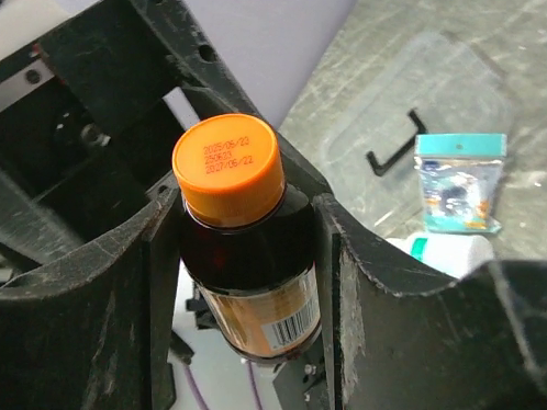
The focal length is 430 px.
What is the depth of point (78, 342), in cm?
6.3
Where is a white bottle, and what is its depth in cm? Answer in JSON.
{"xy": [454, 254], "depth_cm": 35.5}
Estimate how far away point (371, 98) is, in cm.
56.3
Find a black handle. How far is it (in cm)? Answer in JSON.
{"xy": [381, 169], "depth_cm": 48.0}
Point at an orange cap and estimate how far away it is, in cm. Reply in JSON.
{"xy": [227, 166], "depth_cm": 10.9}
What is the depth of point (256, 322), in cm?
13.8
